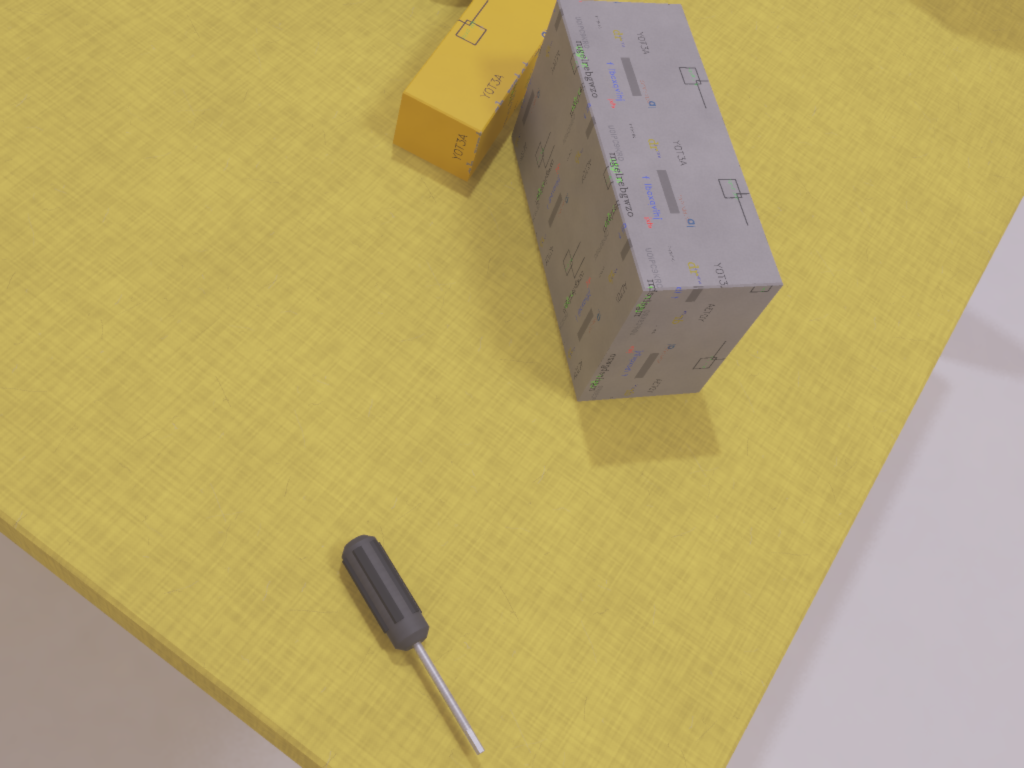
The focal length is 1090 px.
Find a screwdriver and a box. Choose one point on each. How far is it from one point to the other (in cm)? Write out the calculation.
Screwdriver: pixel (397, 612), depth ≈ 43.0 cm
Box: pixel (638, 202), depth ≈ 45.7 cm
Difference across the image ≈ 19.4 cm
Depth difference = 45.7 - 43.0 = 2.7 cm
Distance = sqrt(difference across the image^2 + depth difference^2) = sqrt(19.4^2 + 2.7^2) = 19.6 cm
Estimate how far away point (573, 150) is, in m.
0.500
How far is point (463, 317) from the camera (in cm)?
52.6
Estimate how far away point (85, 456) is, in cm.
45.0
